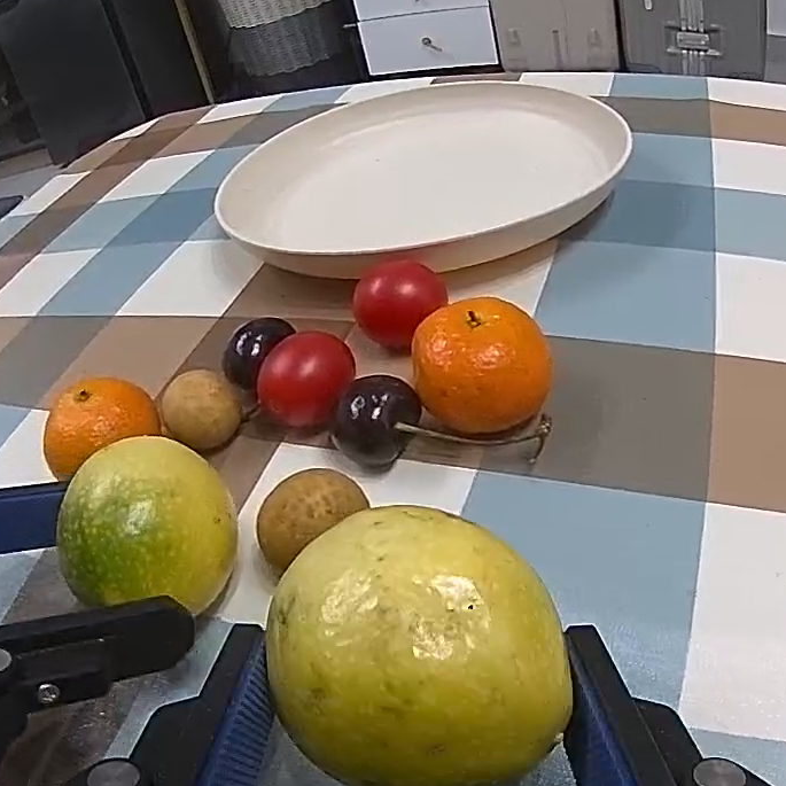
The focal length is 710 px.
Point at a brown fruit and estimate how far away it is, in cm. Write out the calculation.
Location: (306, 503)
Edge pixels: (259, 544), (348, 477)
Span in the image = √((348 - 259)² + (544 - 477)²) = 111 px
Actual span ≈ 2.8 cm
Depth = focal length · actual span / span in the image = 710 · 2.8 / 111 = 17.9 cm
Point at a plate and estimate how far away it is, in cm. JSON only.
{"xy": [446, 177], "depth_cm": 32.9}
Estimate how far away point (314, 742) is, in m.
0.10
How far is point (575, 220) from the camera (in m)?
0.26
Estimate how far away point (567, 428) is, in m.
0.21
